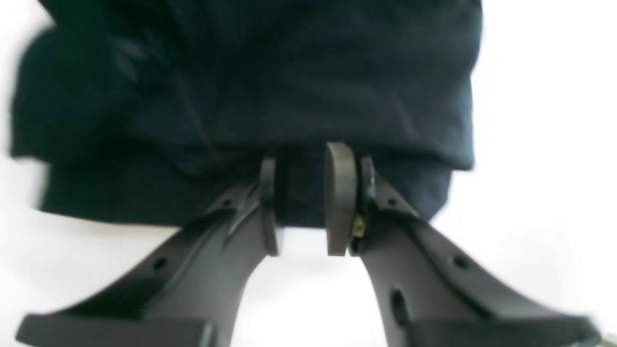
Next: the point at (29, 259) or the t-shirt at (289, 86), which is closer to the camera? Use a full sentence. In the depth comparison of the point at (29, 259) and the t-shirt at (289, 86), the closer one is the t-shirt at (289, 86).
